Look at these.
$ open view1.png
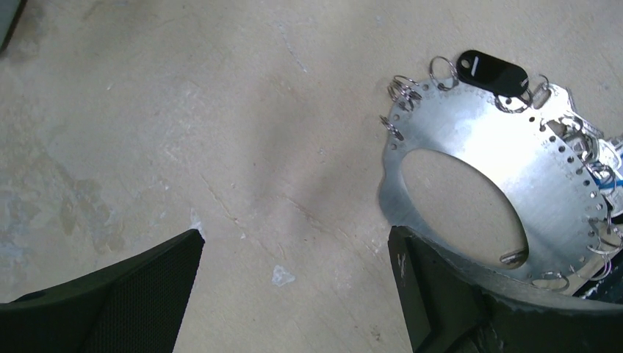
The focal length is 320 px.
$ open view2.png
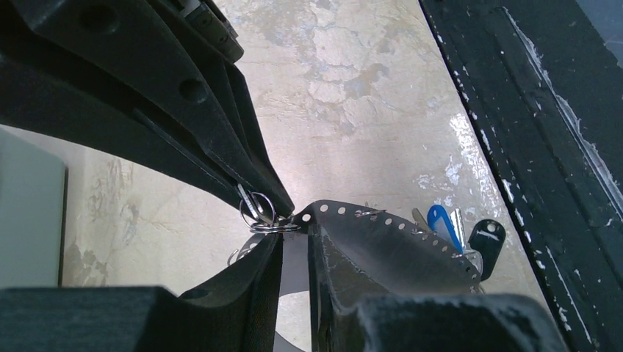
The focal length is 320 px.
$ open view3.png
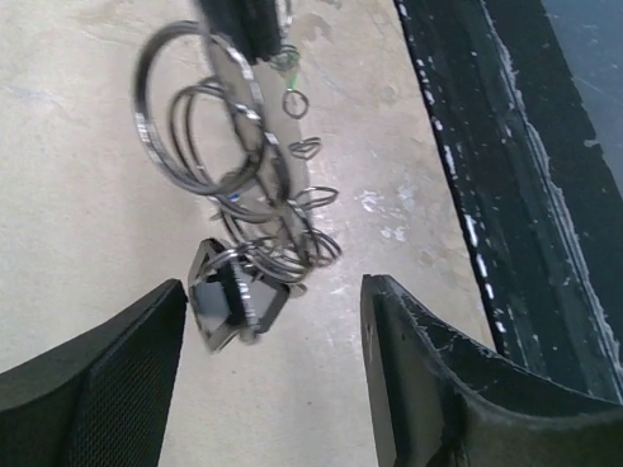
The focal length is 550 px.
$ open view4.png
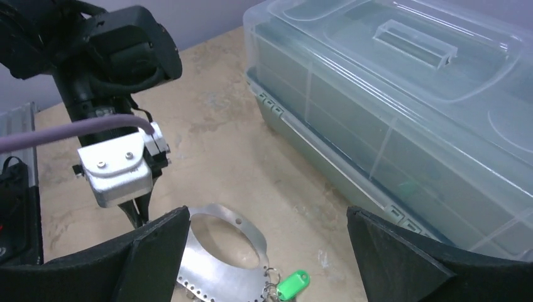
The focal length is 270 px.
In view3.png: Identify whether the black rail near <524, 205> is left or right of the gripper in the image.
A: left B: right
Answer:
B: right
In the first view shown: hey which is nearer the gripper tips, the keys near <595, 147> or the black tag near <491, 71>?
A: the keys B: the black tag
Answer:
B: the black tag
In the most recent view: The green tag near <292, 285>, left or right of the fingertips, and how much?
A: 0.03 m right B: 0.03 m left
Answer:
A: 0.03 m right
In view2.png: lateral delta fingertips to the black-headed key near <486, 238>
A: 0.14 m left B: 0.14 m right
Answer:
B: 0.14 m right
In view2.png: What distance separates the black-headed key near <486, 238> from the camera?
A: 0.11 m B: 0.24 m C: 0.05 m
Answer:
B: 0.24 m
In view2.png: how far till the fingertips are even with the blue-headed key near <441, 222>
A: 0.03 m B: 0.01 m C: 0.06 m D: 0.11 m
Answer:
C: 0.06 m
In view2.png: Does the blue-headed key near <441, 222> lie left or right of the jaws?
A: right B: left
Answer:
A: right
